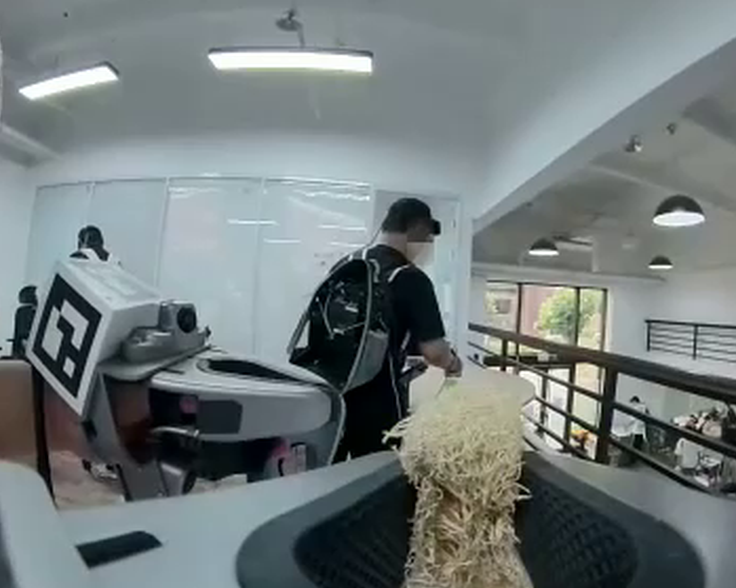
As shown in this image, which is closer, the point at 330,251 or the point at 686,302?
the point at 330,251

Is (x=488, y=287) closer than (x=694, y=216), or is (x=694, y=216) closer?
(x=694, y=216)

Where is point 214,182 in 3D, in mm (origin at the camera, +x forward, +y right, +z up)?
(3354, -1657, 1144)

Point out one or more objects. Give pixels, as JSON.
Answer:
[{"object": "bristles", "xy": [467, 490]}]

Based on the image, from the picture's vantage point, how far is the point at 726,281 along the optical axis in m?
3.805

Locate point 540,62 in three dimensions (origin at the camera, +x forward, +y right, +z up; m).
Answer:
(1.848, 1.160, 1.794)

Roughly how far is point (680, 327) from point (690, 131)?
527.9cm

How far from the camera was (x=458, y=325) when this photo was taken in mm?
3306

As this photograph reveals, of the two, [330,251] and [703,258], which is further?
[703,258]

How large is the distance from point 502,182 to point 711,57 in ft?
6.722

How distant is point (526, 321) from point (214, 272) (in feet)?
20.012

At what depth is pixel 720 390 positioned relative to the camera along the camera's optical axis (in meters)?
0.577

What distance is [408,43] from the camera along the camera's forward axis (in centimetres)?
258.7

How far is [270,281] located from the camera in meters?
3.349

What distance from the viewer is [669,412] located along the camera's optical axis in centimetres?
574.7

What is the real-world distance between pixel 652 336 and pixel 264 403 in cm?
942.5

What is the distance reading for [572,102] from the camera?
4.789ft

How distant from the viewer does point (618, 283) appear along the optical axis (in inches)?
245.20
